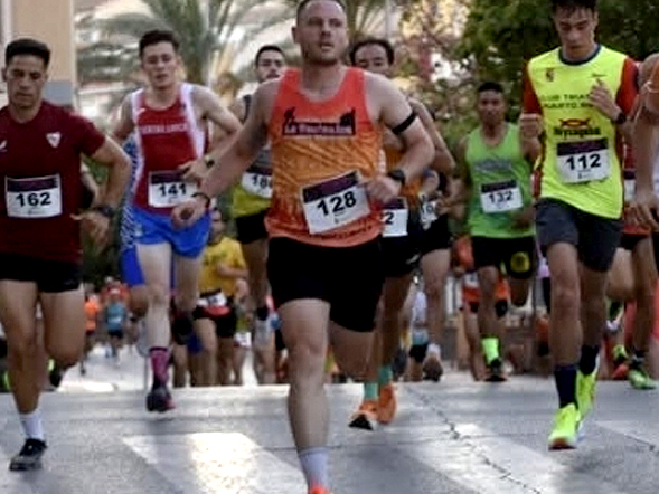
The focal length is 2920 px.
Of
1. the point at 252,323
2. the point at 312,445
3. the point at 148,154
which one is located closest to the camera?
the point at 312,445

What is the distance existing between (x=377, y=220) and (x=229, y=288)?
15803 millimetres

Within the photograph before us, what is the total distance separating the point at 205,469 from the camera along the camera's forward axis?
12222 mm

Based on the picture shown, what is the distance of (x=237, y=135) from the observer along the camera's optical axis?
10.9 m

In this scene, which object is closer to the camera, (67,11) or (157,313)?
(157,313)

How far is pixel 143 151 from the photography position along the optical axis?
1593cm

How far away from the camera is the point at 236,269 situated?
26.2m

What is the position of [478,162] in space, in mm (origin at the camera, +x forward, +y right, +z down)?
(19065, 973, -552)

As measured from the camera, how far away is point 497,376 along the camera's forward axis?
1902cm

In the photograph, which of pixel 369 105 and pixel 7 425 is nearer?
pixel 369 105

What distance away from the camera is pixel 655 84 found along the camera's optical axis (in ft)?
31.4

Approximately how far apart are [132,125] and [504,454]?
13.5ft

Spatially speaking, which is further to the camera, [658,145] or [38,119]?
[38,119]

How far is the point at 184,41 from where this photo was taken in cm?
6803

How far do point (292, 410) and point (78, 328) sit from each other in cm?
288

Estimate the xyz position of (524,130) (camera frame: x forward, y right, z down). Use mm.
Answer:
(13363, 893, -536)

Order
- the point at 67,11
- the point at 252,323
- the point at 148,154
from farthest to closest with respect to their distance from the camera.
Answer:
the point at 67,11 > the point at 252,323 > the point at 148,154

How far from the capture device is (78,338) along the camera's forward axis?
12.8 metres

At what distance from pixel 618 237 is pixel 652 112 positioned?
13.0 ft

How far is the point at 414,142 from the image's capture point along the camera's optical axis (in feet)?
35.5

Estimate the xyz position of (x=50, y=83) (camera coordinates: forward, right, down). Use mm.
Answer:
(52868, -5044, -2968)

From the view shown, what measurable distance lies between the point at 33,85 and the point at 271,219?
2472 mm

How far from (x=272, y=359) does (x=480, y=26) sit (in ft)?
64.8
